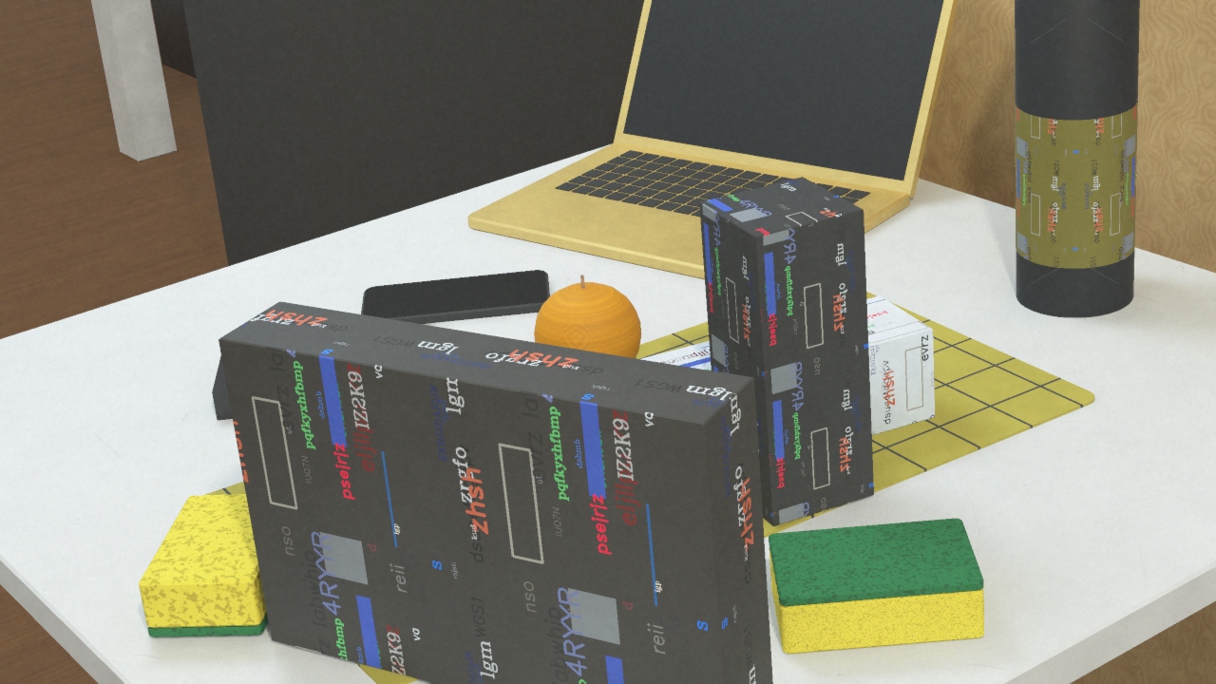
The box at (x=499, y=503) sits 108 cm from the camera.
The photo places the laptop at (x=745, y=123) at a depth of 188 cm.
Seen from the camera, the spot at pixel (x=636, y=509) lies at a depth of 104 cm.
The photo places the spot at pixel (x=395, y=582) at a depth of 115 cm.
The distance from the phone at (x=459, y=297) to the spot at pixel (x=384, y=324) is 52 cm.
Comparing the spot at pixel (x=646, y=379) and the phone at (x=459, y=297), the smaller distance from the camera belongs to the spot at pixel (x=646, y=379).
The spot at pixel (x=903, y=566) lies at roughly 117 cm from the camera.
